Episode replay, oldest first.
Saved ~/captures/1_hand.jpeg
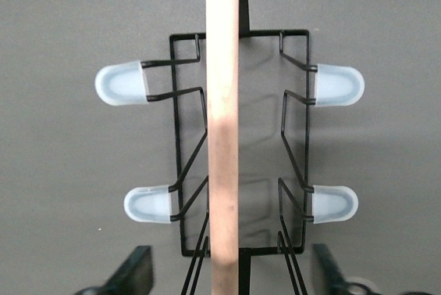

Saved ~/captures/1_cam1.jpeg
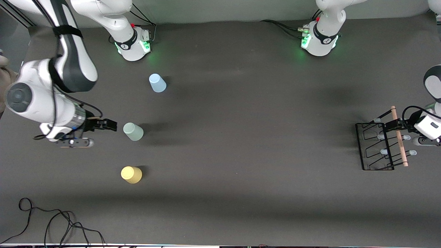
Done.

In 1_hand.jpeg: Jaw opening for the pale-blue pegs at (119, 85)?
25 millimetres.
